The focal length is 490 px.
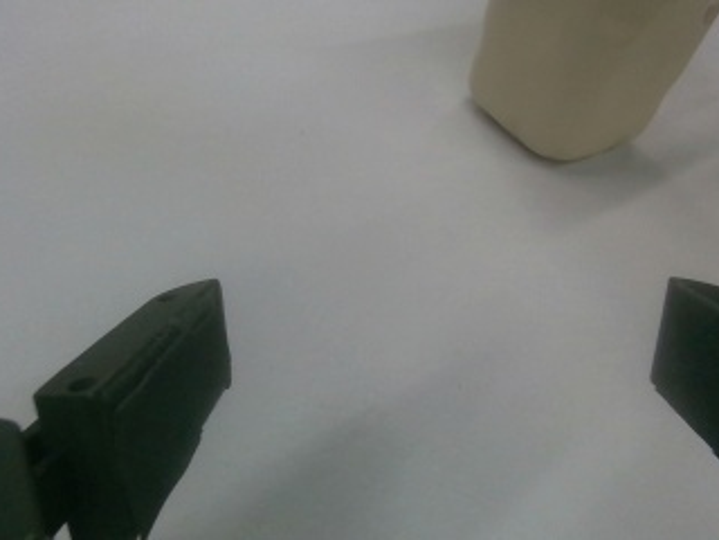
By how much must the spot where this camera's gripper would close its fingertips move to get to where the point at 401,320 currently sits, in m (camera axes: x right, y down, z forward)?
(-0.004, 0.011, 0.056)

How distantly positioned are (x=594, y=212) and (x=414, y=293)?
0.104 meters

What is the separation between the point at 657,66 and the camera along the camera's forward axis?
205mm

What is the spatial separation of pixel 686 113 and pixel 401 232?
0.231m

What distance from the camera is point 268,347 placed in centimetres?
15.6

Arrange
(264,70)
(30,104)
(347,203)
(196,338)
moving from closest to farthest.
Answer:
(196,338) → (347,203) → (30,104) → (264,70)

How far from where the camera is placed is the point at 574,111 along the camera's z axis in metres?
0.210

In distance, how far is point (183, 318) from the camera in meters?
0.081

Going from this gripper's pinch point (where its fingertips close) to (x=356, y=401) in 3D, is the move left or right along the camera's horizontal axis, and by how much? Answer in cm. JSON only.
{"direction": "left", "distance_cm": 1.9}

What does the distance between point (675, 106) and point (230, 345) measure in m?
0.310

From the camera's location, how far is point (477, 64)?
24.6 cm

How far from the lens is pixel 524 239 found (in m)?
0.201

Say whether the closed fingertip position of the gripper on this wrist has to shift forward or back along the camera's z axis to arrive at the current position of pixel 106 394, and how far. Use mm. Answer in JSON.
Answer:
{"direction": "back", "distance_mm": 50}

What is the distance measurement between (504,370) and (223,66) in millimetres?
213

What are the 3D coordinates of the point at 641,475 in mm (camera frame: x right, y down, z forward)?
(84, 62, 139)

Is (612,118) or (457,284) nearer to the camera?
(457,284)

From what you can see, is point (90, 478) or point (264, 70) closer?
point (90, 478)

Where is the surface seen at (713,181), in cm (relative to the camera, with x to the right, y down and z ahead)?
(19.0, -4.8, 24.7)

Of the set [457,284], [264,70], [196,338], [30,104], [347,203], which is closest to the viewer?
[196,338]

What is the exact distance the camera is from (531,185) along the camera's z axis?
22.5 cm

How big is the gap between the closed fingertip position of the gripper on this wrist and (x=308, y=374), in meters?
0.058

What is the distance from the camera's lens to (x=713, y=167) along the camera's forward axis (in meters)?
0.255

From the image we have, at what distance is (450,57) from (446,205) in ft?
0.468

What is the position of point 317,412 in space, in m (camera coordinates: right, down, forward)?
(-0.012, 0.042, 0.143)

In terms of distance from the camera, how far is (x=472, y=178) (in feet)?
0.734

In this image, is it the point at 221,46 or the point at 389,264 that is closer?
the point at 389,264

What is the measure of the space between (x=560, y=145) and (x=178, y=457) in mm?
211
